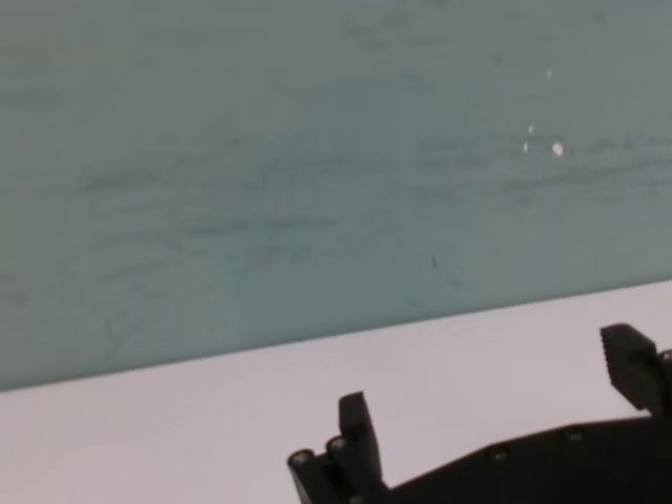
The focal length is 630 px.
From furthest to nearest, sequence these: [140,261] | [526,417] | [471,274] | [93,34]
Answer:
[471,274]
[140,261]
[93,34]
[526,417]

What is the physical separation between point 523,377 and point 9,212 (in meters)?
0.373

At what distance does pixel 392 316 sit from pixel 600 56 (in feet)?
0.840

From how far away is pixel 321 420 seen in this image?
15.23 inches

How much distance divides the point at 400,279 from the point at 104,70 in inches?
10.47

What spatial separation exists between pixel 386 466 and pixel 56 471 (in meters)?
0.194

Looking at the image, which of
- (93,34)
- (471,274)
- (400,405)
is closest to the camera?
(400,405)

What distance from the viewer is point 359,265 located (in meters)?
0.502

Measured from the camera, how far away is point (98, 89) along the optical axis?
1.442 feet

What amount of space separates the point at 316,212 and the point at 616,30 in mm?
265

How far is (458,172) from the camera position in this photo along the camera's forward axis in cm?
49.3

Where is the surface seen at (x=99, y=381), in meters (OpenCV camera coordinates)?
(-0.186, 0.090, 0.483)

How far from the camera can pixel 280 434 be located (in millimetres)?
378

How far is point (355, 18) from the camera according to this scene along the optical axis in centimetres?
45.1

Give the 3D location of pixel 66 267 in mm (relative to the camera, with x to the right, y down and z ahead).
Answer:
(-205, 3, 470)

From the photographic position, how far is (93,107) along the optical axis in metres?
0.442

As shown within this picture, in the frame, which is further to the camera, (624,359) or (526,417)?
(526,417)

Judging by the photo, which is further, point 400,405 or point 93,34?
point 93,34

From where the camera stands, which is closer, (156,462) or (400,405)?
(156,462)

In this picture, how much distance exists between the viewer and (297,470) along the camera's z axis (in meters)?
0.157

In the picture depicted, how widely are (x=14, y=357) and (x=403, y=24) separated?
0.381 meters

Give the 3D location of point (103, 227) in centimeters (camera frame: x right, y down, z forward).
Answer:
(-17.6, -2.7, 46.6)

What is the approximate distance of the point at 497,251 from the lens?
1.692ft
